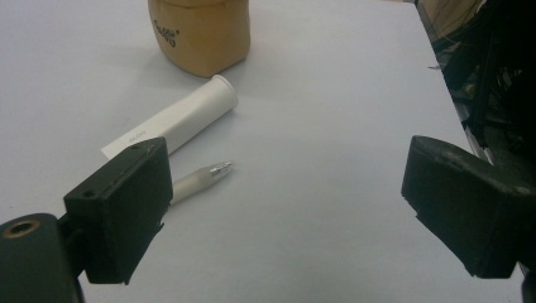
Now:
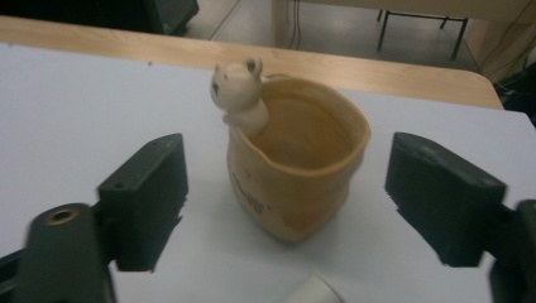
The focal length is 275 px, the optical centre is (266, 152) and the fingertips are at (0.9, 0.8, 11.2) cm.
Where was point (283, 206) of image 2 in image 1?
[187, 24]
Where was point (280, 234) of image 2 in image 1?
[193, 68]
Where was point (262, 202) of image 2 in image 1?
[172, 28]
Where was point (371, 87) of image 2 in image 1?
out of view
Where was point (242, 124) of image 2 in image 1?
out of view
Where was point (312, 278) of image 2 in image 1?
[213, 78]
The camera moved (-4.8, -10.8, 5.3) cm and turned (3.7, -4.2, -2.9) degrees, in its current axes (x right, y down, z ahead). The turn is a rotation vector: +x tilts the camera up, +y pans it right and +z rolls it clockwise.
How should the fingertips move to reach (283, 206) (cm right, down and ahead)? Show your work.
Same point in image 1: (187, 24)
Lens distortion: small
With the camera's turn undone = (187, 24) rotated by (-3.7, 4.2, 2.9) degrees = (216, 44)
Shift in y = 44 - 206 = -162 px
Pixels from centre = 44 - 152 = -108 px
Depth = (focal length * move down - pixels from centre * move ahead) / shift = (275 * (-10.8) - (-108) * 5.3) / (-162) = (-2970 - (-572.4)) / (-162) = -2397.6 / (-162) = 14.8 cm
Right of the camera = (x - centre x) * depth / focal length = (283 - 266) * 14.8 / 275 = 0.9 cm
Down from the camera = (y - centre y) * depth / focal length = (206 - 152) * 14.8 / 275 = 2.9 cm
Offset = (right, down, depth) - fingertips = (0.9, 2.9, 14.8) - (0.9, 0.8, 11.2) = (0.0, 2.1, 3.6) cm
If I closed now, would that point be between the fingertips? no
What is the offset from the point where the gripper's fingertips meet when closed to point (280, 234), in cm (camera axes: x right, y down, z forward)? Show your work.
Same point in image 1: (193, 68)
Lens distortion: small
With the camera's turn undone = (193, 68) rotated by (-3.7, 4.2, 2.9) degrees = (219, 85)
Shift in y = 85 - 234 = -149 px
Pixels from centre = 85 - 152 = -67 px
Depth = (focal length * move down - pixels from centre * move ahead) / shift = (275 * (-10.8) - (-67) * 5.3) / (-149) = (-2970 - (-355.1)) / (-149) = -2614.9 / (-149) = 17.5 cm
Right of the camera = (x - centre x) * depth / focal length = (280 - 266) * 17.5 / 275 = 0.9 cm
Down from the camera = (y - centre y) * depth / focal length = (234 - 152) * 17.5 / 275 = 5.2 cm
Offset = (right, down, depth) - fingertips = (0.9, 5.2, 17.5) - (0.9, 0.8, 11.2) = (0.0, 4.4, 6.3) cm
If I closed now, would that point be between the fingertips? no
